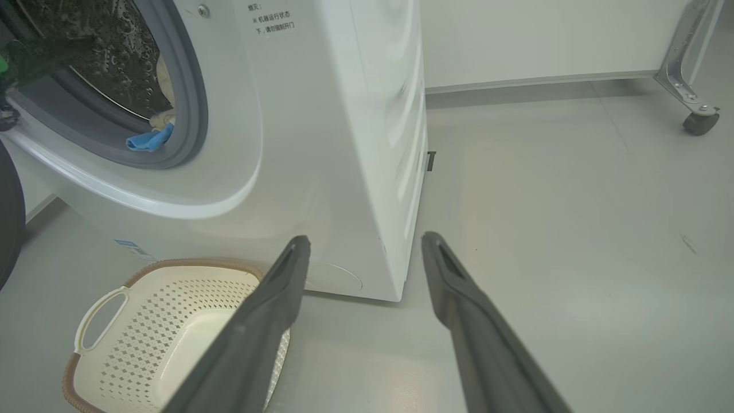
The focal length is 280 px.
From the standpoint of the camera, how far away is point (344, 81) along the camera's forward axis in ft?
0.651

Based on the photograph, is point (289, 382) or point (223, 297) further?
point (223, 297)

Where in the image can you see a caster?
(697, 120)

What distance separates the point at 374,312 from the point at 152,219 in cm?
37.8

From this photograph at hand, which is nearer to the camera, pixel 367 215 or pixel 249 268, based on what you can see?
pixel 367 215

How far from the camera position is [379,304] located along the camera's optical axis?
46.8 centimetres

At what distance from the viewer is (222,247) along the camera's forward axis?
43.8cm

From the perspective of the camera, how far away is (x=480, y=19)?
0.613m

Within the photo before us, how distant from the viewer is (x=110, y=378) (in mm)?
401

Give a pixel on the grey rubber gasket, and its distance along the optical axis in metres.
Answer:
[198,109], 0.270 metres

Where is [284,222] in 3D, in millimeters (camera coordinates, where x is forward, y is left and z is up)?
(342, 102, -24)

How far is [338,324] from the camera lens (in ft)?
1.514

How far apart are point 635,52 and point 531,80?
0.711ft

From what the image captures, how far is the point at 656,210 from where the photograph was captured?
0.472m

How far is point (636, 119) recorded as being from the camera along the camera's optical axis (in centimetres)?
62.9

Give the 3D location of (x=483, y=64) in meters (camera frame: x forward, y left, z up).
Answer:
(0.683, -0.285, 0.340)

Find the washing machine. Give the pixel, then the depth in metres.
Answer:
[321, 115], 0.218 metres

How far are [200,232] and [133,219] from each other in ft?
0.423

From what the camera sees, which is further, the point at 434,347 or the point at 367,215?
the point at 434,347

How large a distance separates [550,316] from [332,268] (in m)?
0.324
